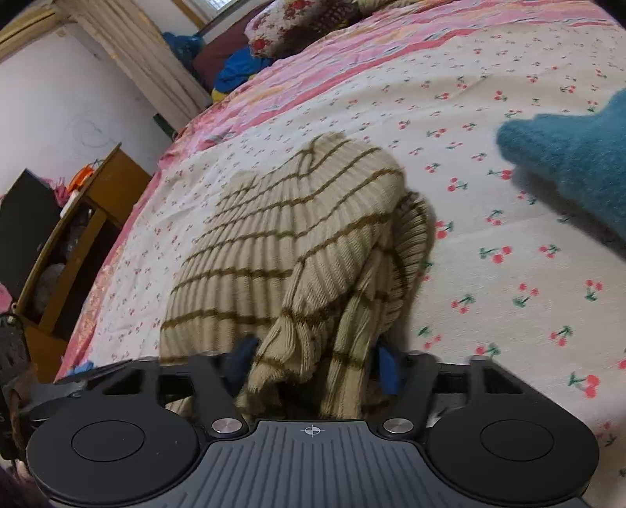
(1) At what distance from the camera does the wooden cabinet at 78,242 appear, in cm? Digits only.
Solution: 99.7
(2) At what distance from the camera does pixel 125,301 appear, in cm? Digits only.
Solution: 41.2
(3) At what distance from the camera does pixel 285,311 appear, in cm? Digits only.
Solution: 12.3
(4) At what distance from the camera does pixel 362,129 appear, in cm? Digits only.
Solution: 30.4
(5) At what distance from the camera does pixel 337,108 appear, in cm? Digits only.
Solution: 36.8
